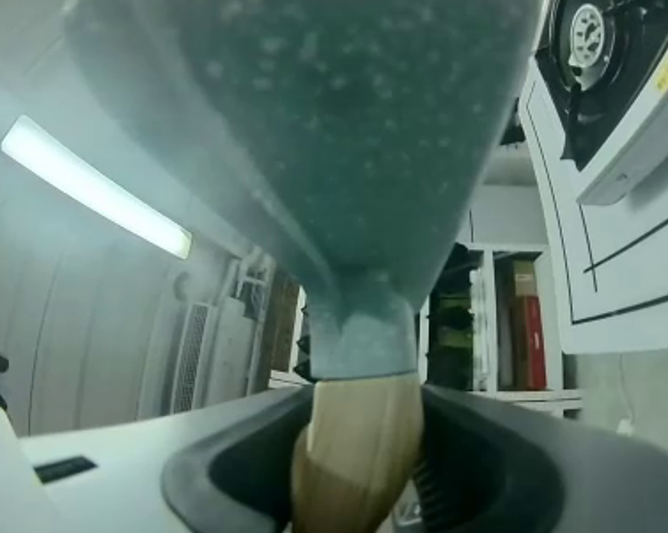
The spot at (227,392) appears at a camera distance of 208.4 centimeters.
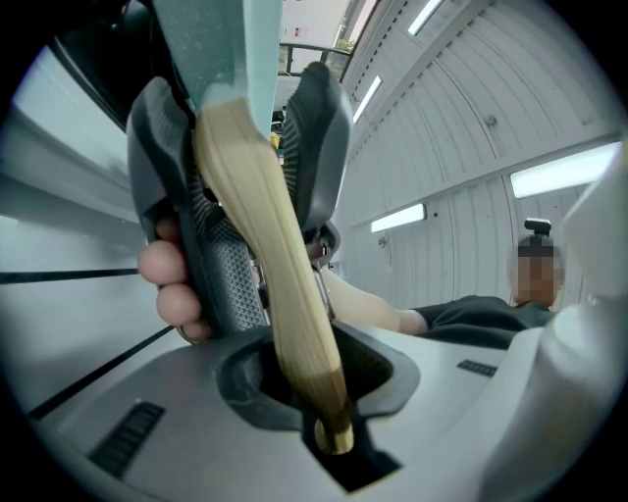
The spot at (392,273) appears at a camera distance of 247.5 centimeters.
